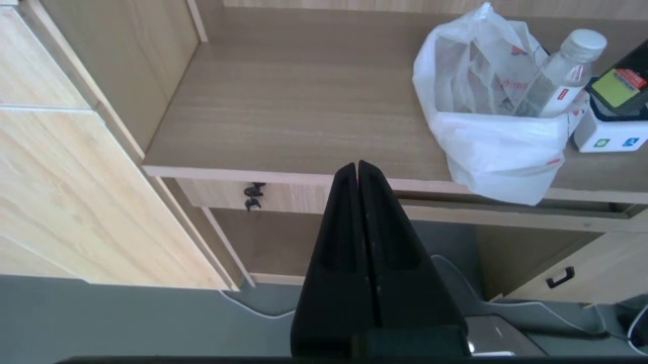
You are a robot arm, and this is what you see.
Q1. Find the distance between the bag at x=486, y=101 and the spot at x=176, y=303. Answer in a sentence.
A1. A string stretched from the bag at x=486, y=101 to the spot at x=176, y=303 would measure 1024 mm.

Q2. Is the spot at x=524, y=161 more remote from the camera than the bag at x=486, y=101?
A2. No

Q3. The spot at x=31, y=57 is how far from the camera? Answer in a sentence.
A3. Measured from the camera, the spot at x=31, y=57 is 338 mm away.

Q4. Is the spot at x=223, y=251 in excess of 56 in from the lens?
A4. No

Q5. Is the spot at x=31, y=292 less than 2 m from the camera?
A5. Yes

